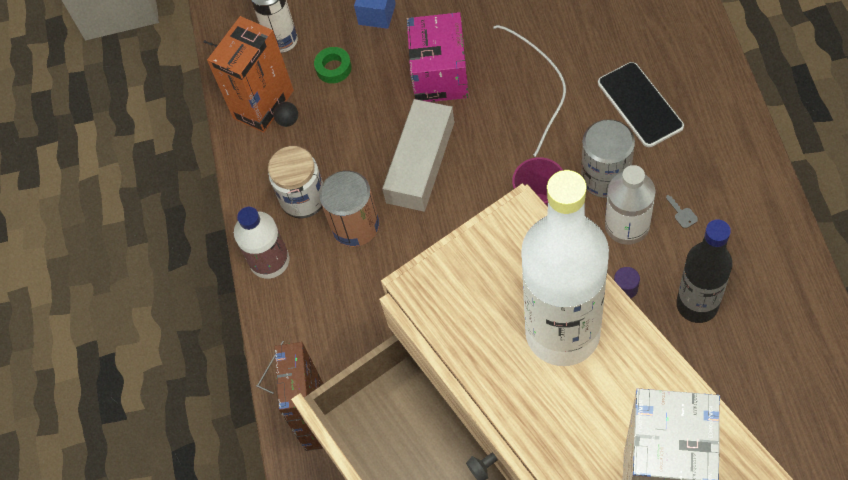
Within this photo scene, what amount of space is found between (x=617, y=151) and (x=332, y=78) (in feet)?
1.626

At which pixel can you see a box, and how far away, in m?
(437, 57), 1.804 m

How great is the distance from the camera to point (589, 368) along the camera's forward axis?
1.173 m

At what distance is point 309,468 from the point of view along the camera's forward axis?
5.314 feet

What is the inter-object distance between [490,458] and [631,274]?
557 mm

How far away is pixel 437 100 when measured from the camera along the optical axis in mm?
1867

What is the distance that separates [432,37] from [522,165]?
271 millimetres

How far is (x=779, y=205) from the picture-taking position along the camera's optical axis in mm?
1730

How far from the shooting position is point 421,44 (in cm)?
181.7

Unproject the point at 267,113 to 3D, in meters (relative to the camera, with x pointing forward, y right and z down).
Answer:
(1.857, -0.248, -0.200)

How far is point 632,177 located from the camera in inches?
63.21

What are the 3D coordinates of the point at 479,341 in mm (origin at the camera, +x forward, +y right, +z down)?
(1197, 57, 104)

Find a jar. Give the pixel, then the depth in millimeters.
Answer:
(296, 181), 1705 millimeters

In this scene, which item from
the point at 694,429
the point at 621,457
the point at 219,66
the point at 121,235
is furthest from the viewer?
the point at 121,235

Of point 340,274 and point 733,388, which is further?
point 340,274

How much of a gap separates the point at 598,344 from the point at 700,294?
1.441 feet

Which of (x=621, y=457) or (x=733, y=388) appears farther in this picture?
(x=733, y=388)

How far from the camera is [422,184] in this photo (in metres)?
1.749

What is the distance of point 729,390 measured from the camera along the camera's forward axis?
1612 millimetres
